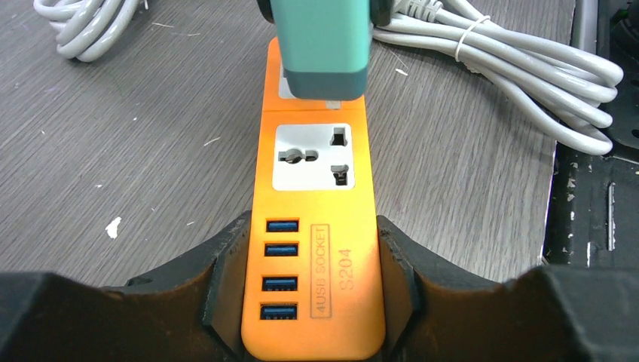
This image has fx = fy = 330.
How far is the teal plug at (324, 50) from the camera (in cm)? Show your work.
Actual span: about 2.6 cm
Endpoints: (280, 50), (370, 50)
Span in pixels = 370 - 280 = 90 px
Distance from the camera = focal length * actual span / span in pixels = 330 * 2.6 / 90 = 9.5 cm
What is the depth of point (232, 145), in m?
0.179
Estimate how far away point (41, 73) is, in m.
0.207
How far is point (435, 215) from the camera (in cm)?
15.9
